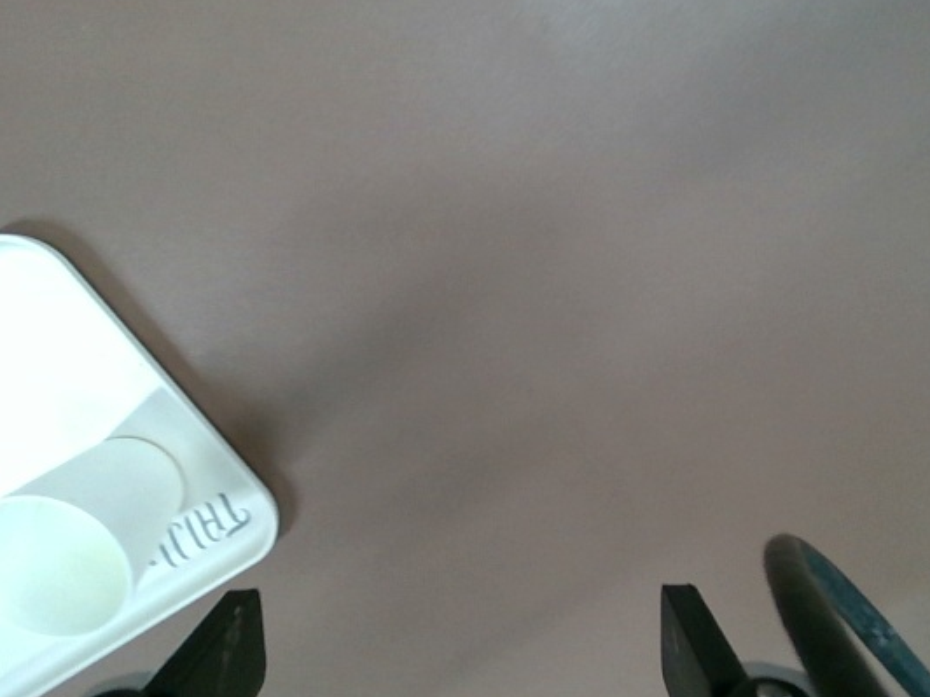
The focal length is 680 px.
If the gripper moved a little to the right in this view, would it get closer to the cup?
no

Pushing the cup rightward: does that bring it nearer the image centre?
yes

